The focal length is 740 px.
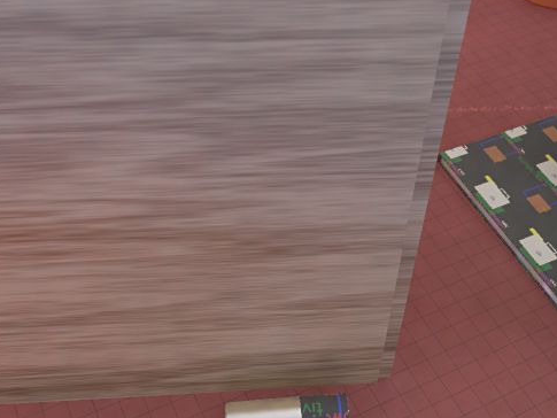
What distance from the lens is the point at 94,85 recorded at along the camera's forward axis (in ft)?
0.89

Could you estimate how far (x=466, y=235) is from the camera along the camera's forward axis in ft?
1.73

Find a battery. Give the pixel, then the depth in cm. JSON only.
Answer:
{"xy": [286, 416], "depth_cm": 41.7}

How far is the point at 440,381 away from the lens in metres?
0.45

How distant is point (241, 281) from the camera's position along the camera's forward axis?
1.199 ft

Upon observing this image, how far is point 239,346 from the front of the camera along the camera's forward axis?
0.41 m

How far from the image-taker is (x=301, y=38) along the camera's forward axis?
0.848 feet

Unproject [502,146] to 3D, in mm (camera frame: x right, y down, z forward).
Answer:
(177, -49, 575)

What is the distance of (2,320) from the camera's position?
38.1 cm

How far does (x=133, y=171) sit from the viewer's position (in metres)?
0.30

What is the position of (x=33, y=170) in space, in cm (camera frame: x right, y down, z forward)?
(-9.8, -1.5, 30.1)
